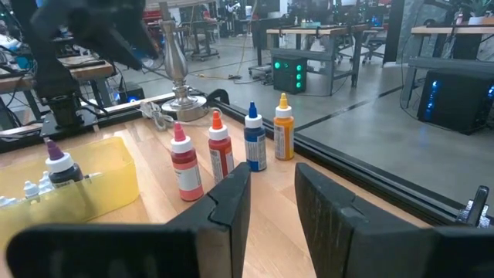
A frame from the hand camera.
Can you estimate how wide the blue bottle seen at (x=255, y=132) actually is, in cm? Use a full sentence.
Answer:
The blue bottle seen at (x=255, y=132) has a width of 3.3 cm.
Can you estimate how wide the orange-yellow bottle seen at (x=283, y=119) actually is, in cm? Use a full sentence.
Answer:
The orange-yellow bottle seen at (x=283, y=119) has a width of 3.4 cm.
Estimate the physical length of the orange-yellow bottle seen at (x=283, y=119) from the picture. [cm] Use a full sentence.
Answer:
In real life, the orange-yellow bottle seen at (x=283, y=119) is about 12.1 cm long.
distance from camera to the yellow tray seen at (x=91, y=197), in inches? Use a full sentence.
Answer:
Relative to the camera, the yellow tray seen at (x=91, y=197) sits at a depth of 13.2 in.
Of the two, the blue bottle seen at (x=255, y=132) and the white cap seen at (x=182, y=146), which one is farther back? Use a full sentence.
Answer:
In this photo, of the blue bottle seen at (x=255, y=132) and the white cap seen at (x=182, y=146), the more distant one is the blue bottle.
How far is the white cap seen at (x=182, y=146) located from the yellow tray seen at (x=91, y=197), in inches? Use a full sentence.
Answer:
The straight-line distance between the white cap seen at (x=182, y=146) and the yellow tray seen at (x=91, y=197) is 5.6 in.
